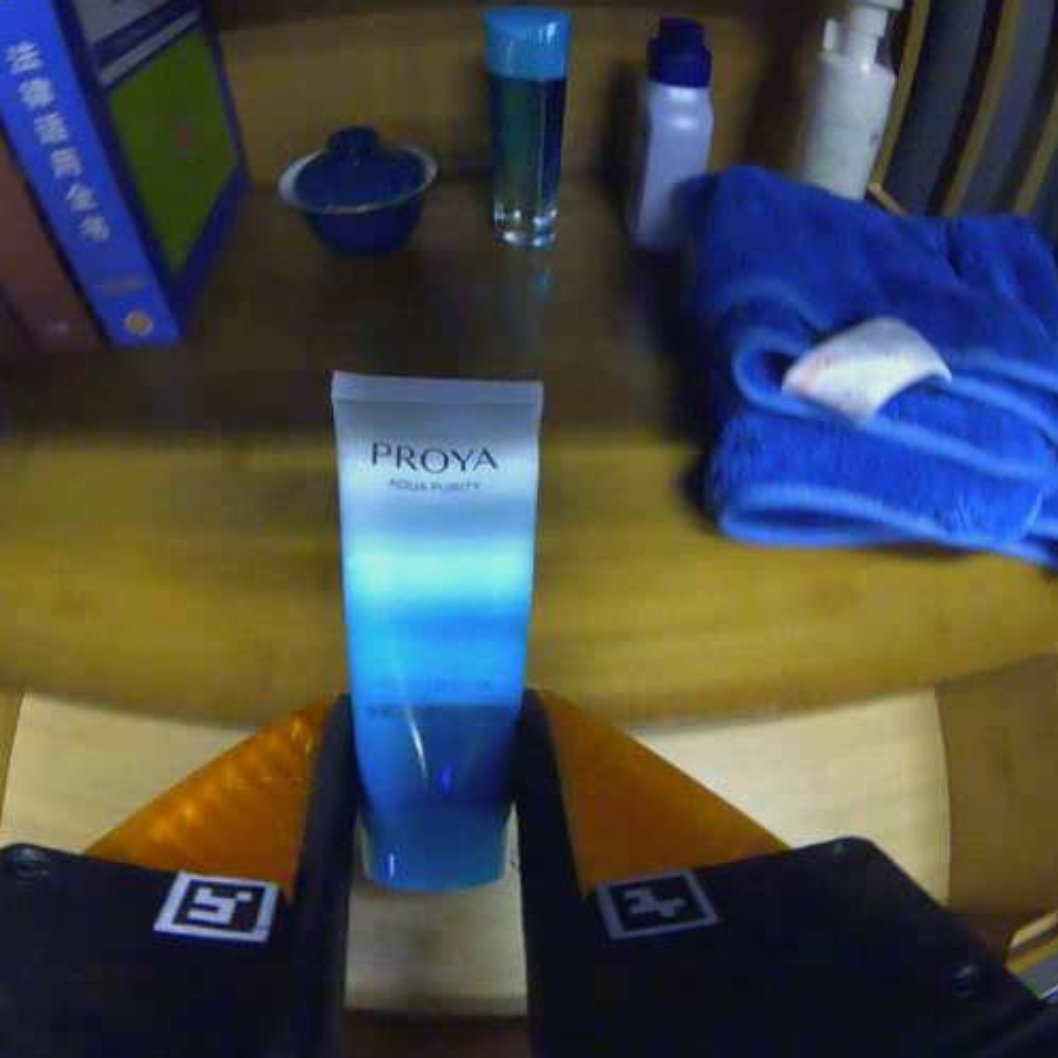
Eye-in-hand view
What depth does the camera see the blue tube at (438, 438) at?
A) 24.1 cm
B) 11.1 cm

B

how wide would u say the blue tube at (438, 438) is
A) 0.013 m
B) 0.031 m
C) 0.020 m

B

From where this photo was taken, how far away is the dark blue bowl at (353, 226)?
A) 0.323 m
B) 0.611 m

A

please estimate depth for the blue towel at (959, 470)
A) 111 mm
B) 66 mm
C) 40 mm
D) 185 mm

D

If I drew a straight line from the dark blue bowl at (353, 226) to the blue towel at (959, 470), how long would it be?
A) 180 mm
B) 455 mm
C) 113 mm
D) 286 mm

D

